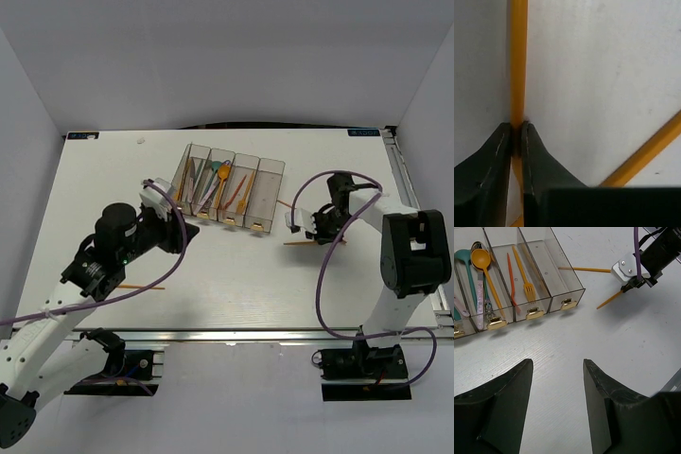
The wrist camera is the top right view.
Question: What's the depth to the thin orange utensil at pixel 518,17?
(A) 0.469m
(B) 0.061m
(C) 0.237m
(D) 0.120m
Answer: D

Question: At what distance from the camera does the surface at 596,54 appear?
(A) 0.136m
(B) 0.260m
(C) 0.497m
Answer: A

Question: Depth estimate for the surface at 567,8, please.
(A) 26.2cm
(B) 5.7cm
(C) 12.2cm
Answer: C

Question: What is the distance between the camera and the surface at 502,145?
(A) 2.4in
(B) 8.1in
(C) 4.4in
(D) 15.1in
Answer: C

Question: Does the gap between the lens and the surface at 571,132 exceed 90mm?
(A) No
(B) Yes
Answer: B

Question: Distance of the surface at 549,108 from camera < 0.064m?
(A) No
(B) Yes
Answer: A

